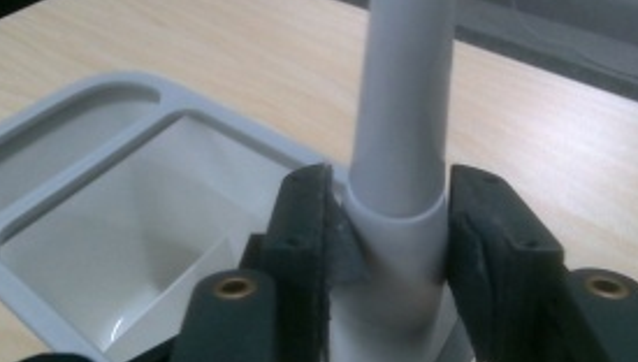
Operator: What distance separates the spot at (1, 298) from the camera? Answer in a sentence.
Robot: From where the picture was taken, the spot at (1, 298) is about 11.7cm away.
Operator: Which object, the spot at (592, 80) or the spot at (261, 328), has more distance to the camera? Answer in a sentence.
Robot: Comparing the spot at (592, 80) with the spot at (261, 328), the object at greater depth is the spot at (592, 80).
Operator: Ranking the spot at (602, 52) and the spot at (374, 337) by distance from the camera, which comes out farther? Answer in a sentence.
Robot: When the spot at (602, 52) and the spot at (374, 337) are compared by camera distance, the farther is the spot at (602, 52).
Operator: Let me know whether the spot at (91, 205) is farther from the camera than 22cm. Reply YES or NO.
Robot: NO
Operator: Estimate how far from the lens the spot at (525, 256) is. Answer in a sentence.
Robot: Seen from the camera, the spot at (525, 256) lies at a depth of 7.1cm.
Operator: What's the 3D distance the spot at (592, 80) to the spot at (602, 52)? Answer in a sentence.
Robot: From the spot at (592, 80) to the spot at (602, 52) it is 16.0cm.
Operator: What distance separates the spot at (525, 256) from the spot at (261, 328)? Answer in a sentence.
Robot: Measured point to point, the spot at (525, 256) and the spot at (261, 328) are 3.8cm apart.
Operator: Find the real distance, not the image one, between the spot at (1, 298) and the spot at (91, 205). Answer in a sentence.
Robot: The distance from the spot at (1, 298) to the spot at (91, 205) is 4.3cm.
